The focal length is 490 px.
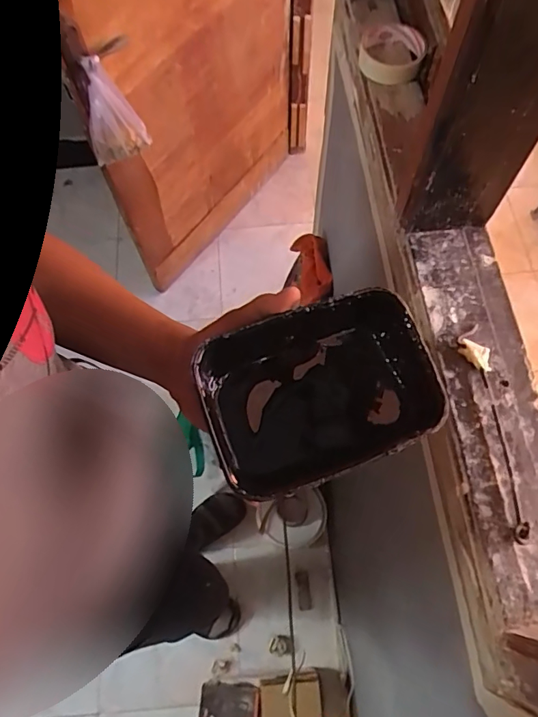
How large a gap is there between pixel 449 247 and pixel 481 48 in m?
0.222

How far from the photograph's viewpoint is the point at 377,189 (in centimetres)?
59.5

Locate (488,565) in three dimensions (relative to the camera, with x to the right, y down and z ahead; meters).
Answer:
(0.183, 0.172, 0.409)

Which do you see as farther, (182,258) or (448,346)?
(182,258)

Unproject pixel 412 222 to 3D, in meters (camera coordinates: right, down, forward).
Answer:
(0.153, -0.145, 0.522)

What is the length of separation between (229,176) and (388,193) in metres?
1.290

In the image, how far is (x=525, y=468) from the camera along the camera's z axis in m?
0.433

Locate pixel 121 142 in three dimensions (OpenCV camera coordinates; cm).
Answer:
(-33.8, -49.6, 112.5)

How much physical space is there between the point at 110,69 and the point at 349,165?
59.6 centimetres

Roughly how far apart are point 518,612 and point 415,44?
25.51 inches

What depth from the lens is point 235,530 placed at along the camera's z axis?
147.8 cm

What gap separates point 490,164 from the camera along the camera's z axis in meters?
0.450

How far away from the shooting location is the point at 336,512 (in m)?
1.439

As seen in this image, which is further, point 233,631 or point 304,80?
point 304,80

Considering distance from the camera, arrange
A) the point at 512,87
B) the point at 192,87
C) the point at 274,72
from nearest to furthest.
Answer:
the point at 512,87, the point at 192,87, the point at 274,72

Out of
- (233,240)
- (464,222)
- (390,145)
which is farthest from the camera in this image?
(233,240)

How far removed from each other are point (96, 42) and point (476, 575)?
1.177m

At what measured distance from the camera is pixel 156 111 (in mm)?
1255

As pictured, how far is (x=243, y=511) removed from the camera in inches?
58.66

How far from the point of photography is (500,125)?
402 millimetres

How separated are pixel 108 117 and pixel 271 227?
966 millimetres

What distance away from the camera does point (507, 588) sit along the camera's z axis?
0.398 m

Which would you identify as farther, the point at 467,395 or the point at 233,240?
the point at 233,240
